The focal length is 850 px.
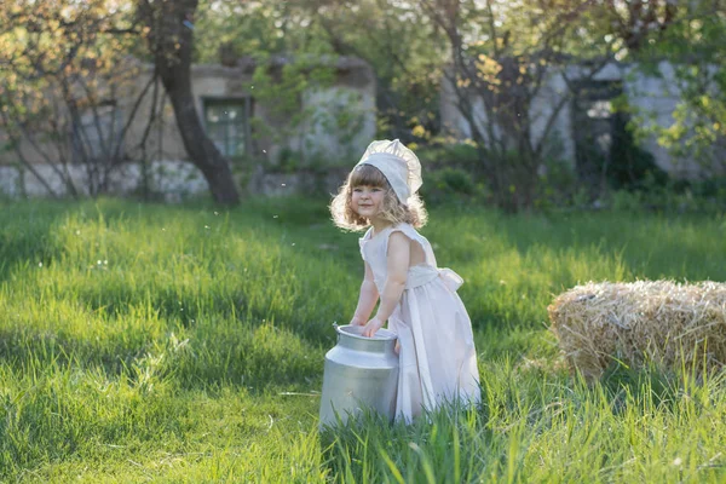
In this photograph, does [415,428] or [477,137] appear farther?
[477,137]

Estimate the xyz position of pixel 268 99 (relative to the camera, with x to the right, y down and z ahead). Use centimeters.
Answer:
(-169, -252, 1503)

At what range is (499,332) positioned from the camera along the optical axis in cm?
515

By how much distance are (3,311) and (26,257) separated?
1.41 meters

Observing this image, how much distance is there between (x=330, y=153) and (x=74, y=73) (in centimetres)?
570

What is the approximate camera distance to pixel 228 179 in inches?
433

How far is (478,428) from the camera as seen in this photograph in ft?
10.1

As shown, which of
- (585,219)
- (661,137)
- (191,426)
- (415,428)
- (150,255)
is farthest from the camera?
(661,137)

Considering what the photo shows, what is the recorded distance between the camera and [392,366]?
331 centimetres

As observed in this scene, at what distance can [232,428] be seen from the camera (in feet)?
11.6

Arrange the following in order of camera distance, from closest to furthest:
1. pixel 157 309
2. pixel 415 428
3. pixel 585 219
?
pixel 415 428, pixel 157 309, pixel 585 219

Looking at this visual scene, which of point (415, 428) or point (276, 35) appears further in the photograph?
point (276, 35)

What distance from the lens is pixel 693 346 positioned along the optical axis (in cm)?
391

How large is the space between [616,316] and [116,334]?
2.46 meters

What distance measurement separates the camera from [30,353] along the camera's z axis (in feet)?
13.1

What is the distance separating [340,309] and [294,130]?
32.6 ft

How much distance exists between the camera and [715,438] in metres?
2.53

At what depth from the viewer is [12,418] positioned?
129 inches

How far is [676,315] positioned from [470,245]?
377cm

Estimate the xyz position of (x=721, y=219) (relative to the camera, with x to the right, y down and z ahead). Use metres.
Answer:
(4.03, -0.25, 9.52)

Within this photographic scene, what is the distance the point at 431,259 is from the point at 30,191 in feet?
38.7

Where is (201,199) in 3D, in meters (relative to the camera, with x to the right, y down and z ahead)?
(-2.27, -0.60, 11.90)

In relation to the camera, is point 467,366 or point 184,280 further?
point 184,280
